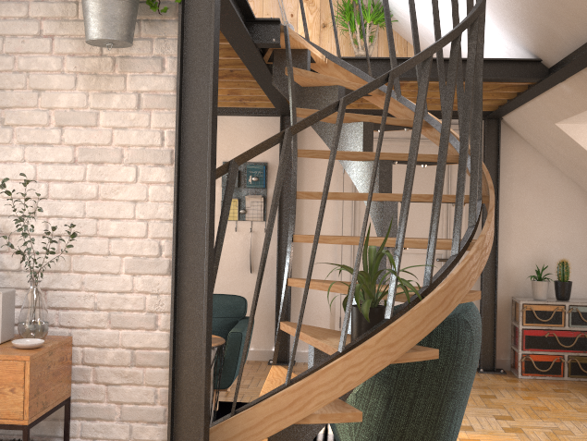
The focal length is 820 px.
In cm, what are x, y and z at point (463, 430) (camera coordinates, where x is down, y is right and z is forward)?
(142, 115, 561)

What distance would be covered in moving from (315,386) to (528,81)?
10.2 ft

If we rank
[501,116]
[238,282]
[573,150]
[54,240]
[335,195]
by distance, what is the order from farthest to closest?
[238,282] > [501,116] > [573,150] > [335,195] > [54,240]

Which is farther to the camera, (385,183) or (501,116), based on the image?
(501,116)

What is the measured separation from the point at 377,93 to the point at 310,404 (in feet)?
8.20

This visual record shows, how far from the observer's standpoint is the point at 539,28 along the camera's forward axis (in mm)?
4919

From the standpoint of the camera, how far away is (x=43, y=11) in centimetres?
319

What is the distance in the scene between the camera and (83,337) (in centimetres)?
320

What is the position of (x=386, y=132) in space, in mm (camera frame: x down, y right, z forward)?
(-837, 888, 7784)

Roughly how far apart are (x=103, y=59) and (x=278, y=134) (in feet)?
2.47

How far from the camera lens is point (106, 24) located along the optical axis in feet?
9.55

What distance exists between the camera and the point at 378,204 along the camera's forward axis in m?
4.49

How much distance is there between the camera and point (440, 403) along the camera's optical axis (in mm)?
4532

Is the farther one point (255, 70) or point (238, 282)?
point (238, 282)

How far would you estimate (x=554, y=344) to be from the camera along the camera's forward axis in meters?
7.37

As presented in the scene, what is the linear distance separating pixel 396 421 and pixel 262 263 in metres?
1.67

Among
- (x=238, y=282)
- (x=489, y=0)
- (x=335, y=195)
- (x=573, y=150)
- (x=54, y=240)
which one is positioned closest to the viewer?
(x=54, y=240)

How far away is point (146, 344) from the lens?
125 inches

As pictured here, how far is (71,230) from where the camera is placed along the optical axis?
3.20 metres

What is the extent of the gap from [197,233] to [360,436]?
6.63ft

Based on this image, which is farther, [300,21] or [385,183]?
[300,21]

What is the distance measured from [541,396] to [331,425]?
2602 millimetres

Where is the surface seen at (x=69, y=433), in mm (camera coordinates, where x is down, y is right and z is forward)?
(820, -864, 3177)
